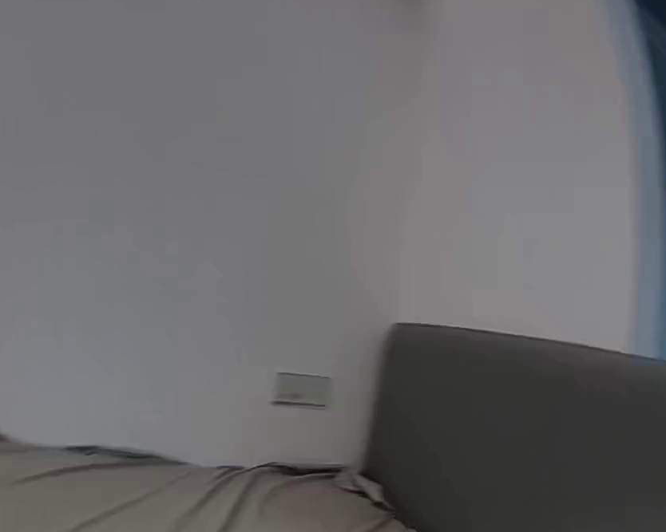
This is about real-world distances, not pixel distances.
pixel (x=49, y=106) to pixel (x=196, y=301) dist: 744 millimetres
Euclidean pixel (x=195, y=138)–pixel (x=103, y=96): 304 millimetres
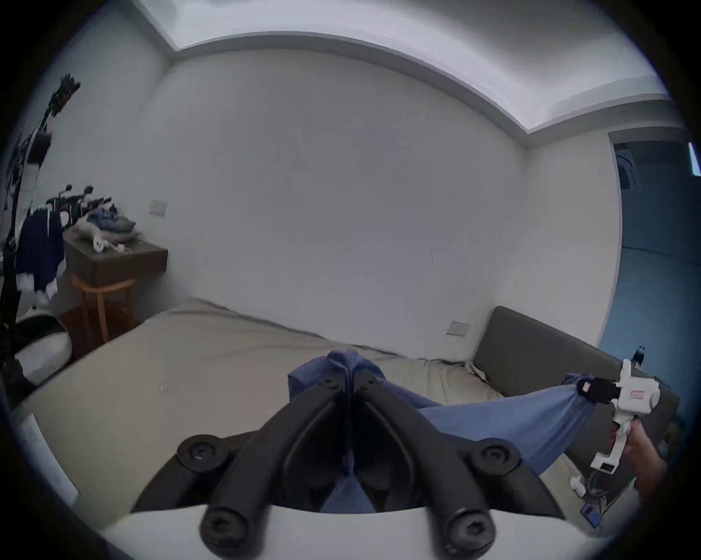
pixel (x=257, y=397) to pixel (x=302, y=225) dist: 844 millimetres
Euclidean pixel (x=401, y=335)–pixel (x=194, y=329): 1146 millimetres
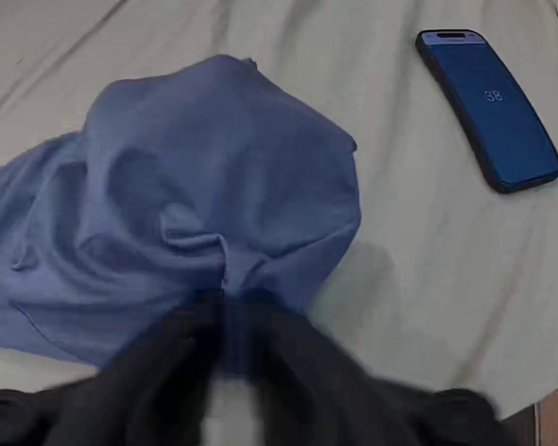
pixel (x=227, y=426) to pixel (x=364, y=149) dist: 174 millimetres
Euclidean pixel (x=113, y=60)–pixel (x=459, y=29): 338 millimetres
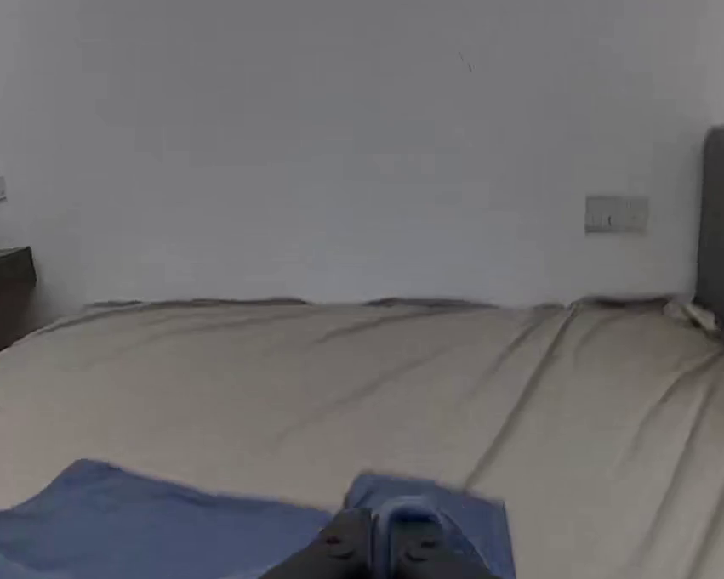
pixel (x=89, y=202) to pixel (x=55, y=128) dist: 313 millimetres
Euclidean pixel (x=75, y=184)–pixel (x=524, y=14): 1511 millimetres
